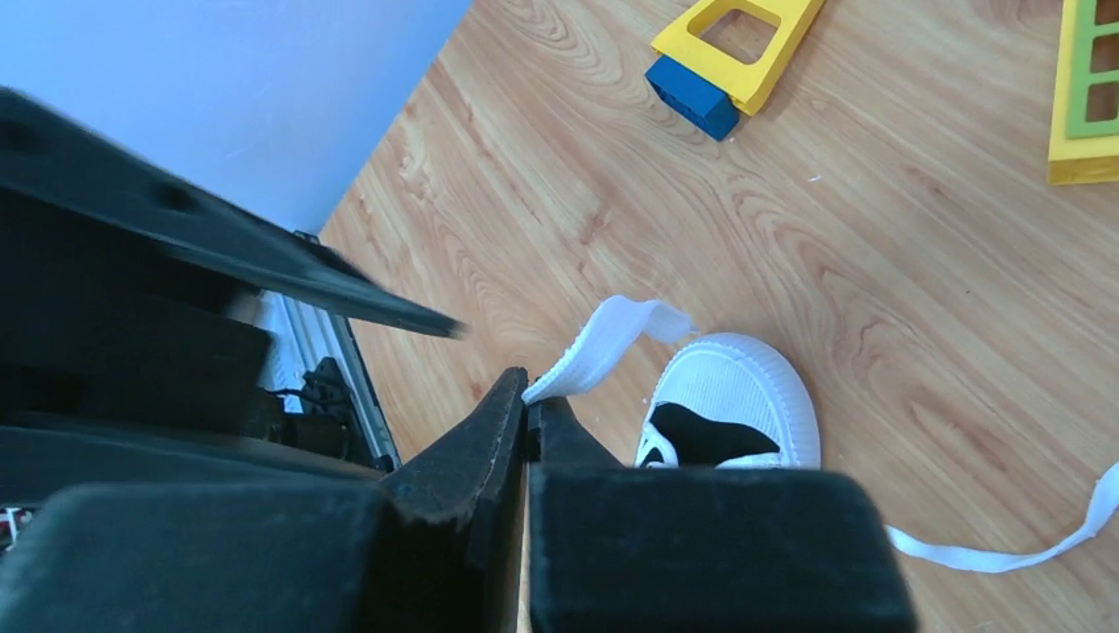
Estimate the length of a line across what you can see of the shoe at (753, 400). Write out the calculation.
True span ~ 8.7 cm
Edges: (651, 400), (810, 400)
Span in pixels = 810 - 651 = 159 px
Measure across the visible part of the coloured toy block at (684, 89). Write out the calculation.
True span ~ 6.9 cm
Edges: (652, 66), (733, 126)
Span in pixels = sqrt((733 - 652)**2 + (126 - 66)**2) = 101 px
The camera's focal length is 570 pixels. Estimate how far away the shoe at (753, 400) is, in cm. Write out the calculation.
Distance from the camera = focal length * true span / span in pixels = 570 * 8.7 / 159 = 31.2 cm
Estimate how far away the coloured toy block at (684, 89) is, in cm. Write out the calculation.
Distance from the camera = focal length * true span / span in pixels = 570 * 6.9 / 101 = 38.9 cm
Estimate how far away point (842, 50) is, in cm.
34.2
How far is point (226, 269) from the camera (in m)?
0.150
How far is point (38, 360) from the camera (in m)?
0.145
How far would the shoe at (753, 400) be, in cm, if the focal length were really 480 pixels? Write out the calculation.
Distance from the camera = focal length * true span / span in pixels = 480 * 8.7 / 159 = 26.3 cm
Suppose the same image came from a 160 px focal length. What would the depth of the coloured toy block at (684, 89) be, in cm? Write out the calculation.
Distance from the camera = focal length * true span / span in pixels = 160 * 6.9 / 101 = 10.9 cm
